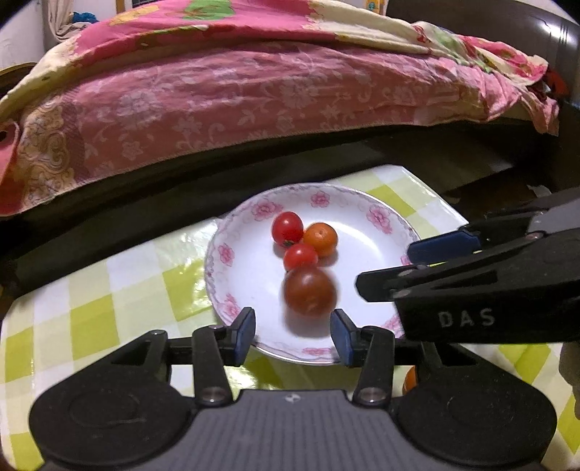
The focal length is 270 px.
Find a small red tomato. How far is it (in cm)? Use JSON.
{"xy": [300, 255], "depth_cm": 21.5}
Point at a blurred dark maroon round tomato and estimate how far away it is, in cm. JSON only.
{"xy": [309, 291], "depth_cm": 17.8}
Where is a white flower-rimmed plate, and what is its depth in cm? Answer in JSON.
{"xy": [377, 217], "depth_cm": 25.3}
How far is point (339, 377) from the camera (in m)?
0.178
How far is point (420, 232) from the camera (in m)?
0.271
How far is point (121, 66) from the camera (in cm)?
18.2
